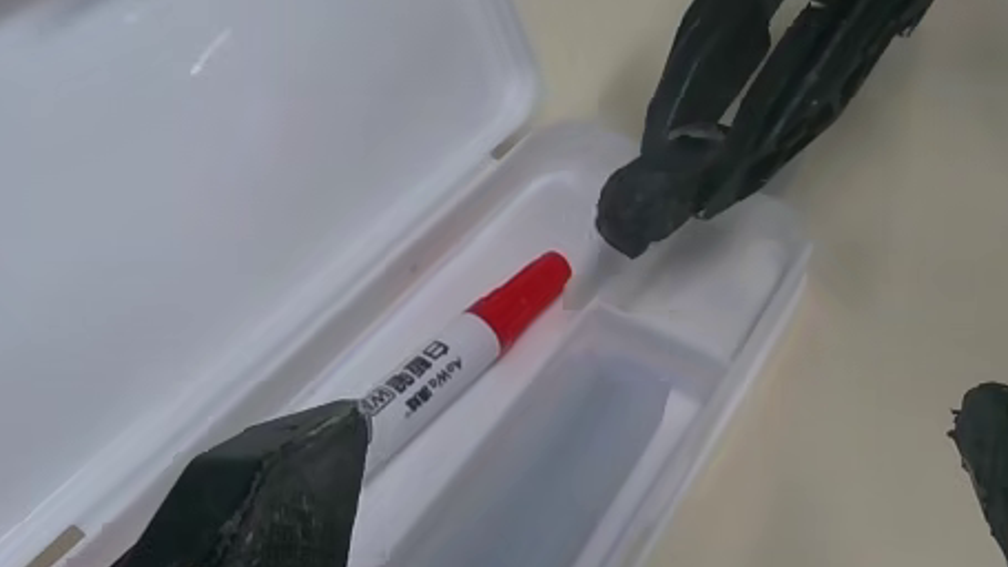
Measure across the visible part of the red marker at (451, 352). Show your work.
Actual size ≈ 1.4 cm
Edges: (437, 337), (476, 379)
Size in the image = √((476 - 437)² + (379 - 337)²) = 57 px
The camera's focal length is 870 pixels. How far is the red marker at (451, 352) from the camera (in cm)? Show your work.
Depth = focal length × actual size / size in the image = 870 × 1.4 / 57 = 21.4 cm
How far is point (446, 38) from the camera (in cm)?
22.6
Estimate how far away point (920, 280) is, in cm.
24.1
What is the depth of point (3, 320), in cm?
15.3
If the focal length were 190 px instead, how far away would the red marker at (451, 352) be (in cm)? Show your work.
Depth = focal length × actual size / size in the image = 190 × 1.4 / 57 = 4.7 cm
